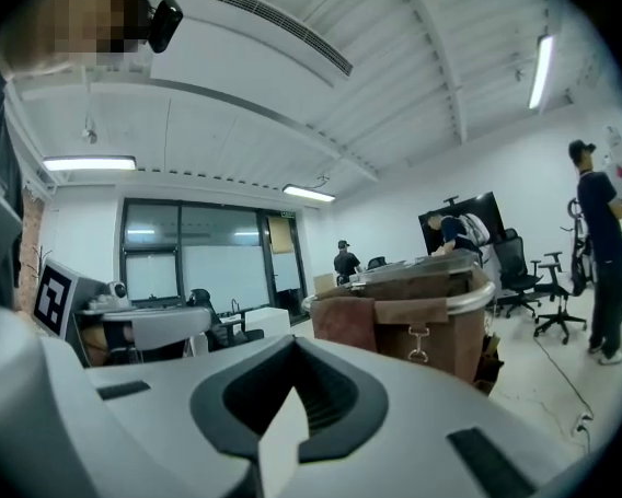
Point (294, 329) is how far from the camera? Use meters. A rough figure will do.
3.4 metres
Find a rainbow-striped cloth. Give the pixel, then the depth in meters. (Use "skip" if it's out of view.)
skip
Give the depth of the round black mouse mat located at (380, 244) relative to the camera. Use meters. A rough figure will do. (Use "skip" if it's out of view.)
skip
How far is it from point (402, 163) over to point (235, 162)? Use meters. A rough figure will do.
3.2 metres
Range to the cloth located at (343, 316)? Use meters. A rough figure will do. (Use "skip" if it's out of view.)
0.3 metres
